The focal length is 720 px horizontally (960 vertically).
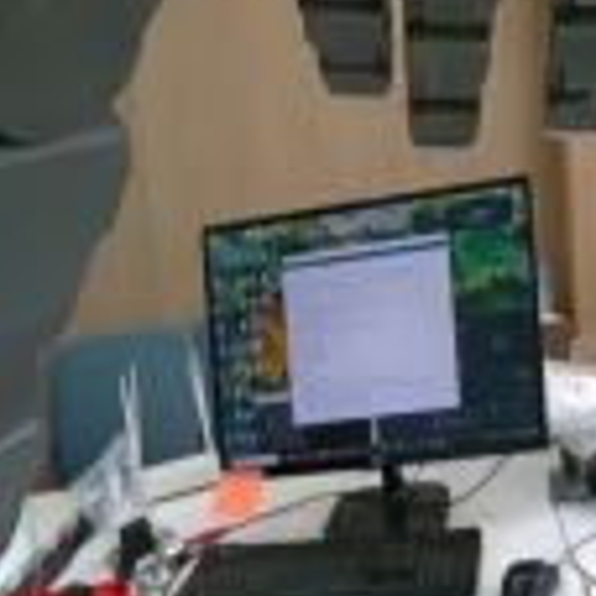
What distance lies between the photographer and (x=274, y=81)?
2.829m

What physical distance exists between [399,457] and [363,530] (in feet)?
0.345

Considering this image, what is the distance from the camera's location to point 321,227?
1182mm

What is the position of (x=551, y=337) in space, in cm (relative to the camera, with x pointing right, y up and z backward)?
(72.3, -8.2, -197.2)

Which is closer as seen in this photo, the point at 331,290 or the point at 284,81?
the point at 331,290

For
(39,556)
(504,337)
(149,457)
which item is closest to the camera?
(504,337)

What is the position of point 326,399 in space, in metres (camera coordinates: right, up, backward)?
(0.048, -0.125, -1.171)

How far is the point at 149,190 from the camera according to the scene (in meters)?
2.925

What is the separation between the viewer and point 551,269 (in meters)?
2.730

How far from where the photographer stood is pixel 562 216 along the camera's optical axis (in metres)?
2.679

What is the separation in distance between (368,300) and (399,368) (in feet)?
0.317

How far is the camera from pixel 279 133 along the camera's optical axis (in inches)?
111.88

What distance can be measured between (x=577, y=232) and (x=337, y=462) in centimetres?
168.6

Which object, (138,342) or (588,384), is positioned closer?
(588,384)

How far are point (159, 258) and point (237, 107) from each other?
0.539 meters

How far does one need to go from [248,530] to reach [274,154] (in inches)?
69.47

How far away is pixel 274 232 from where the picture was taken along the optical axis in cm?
120.7

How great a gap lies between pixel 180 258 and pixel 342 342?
1848 millimetres

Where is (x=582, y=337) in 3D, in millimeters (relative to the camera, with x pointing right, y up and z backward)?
(966, -96, -2326)

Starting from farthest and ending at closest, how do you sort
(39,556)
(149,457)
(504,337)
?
(149,457) > (39,556) > (504,337)

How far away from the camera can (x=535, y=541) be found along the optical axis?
997 millimetres

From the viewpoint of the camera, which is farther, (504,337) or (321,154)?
(321,154)

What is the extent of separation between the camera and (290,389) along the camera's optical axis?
46.93 inches
